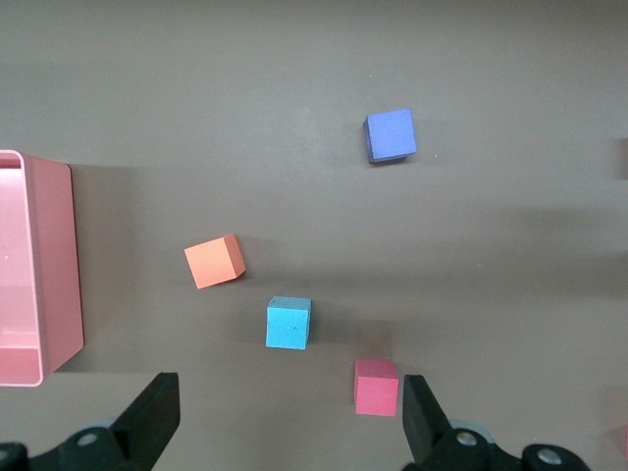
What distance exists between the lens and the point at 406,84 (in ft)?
1.809

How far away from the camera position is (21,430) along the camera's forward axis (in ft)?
2.130

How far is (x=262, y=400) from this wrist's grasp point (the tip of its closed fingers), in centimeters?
51.0

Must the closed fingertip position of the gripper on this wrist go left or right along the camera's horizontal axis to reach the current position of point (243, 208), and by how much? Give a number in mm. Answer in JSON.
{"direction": "left", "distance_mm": 102}

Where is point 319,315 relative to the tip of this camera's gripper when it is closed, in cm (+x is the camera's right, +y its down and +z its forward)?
(1.4, 5.8, 43.9)

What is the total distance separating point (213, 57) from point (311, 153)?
20.1 cm

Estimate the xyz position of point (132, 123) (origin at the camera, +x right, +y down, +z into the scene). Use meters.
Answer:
(-0.280, -0.177, 0.574)

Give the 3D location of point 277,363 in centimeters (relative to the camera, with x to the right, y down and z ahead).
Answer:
(-6.5, 20.1, 61.6)

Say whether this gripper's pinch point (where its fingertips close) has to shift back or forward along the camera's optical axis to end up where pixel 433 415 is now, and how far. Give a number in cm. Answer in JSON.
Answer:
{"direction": "back", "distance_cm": 4.7}

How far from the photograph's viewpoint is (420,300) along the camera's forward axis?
0.593 m

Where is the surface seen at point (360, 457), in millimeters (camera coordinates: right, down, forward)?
(73, 365, 632)

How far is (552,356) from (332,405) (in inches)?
14.19

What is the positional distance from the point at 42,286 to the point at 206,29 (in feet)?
1.418

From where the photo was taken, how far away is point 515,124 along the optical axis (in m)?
0.553

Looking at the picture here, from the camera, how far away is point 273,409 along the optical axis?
62.7cm

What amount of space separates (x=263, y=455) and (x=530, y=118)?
681mm

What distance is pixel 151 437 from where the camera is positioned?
0.125 metres

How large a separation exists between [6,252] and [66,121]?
9.15 inches

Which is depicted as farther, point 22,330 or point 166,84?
point 22,330

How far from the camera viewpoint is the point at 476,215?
572 millimetres

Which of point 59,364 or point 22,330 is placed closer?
point 59,364

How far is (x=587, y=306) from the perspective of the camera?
0.584 meters

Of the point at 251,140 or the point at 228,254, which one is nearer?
the point at 228,254

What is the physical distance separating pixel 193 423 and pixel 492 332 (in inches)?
20.14

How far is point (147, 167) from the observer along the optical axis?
0.582 metres
